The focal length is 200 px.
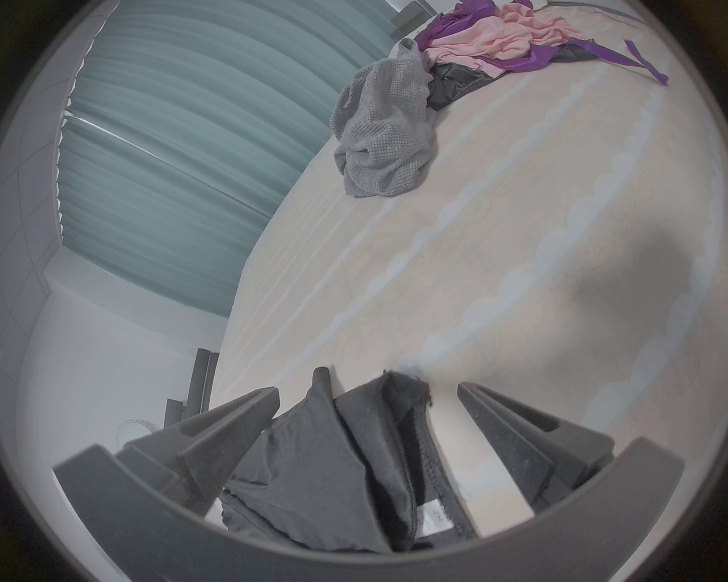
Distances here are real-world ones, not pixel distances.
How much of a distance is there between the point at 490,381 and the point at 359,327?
11.1 centimetres

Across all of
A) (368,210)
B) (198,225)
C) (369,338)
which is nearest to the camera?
(369,338)

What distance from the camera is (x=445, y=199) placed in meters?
0.149

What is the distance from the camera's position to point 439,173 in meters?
0.165

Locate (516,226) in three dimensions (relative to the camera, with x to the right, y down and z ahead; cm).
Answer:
(9.5, -4.0, 9.9)

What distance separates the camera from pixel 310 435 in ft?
0.507

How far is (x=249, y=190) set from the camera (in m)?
1.242

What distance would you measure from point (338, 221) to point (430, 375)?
0.249 m

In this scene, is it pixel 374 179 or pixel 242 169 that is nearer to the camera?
pixel 374 179

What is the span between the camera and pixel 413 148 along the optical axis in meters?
0.161

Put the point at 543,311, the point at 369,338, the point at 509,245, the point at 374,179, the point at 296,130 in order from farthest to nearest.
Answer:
the point at 296,130, the point at 374,179, the point at 369,338, the point at 509,245, the point at 543,311

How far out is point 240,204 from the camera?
129.9 centimetres

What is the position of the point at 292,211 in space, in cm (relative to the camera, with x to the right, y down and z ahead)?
(-25.3, -28.3, 64.7)

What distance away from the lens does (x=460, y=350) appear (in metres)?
0.103

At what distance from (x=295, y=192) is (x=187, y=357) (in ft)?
7.085

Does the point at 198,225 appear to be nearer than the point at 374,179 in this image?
No

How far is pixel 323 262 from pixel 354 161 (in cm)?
13.7

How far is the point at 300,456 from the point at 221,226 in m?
1.813

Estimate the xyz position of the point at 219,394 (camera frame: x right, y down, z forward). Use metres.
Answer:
(-0.530, 0.379, 0.572)

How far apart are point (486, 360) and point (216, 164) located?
172.3 centimetres

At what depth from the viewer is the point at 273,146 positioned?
1069mm

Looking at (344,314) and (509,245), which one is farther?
(344,314)

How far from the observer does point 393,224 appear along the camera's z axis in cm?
18.8
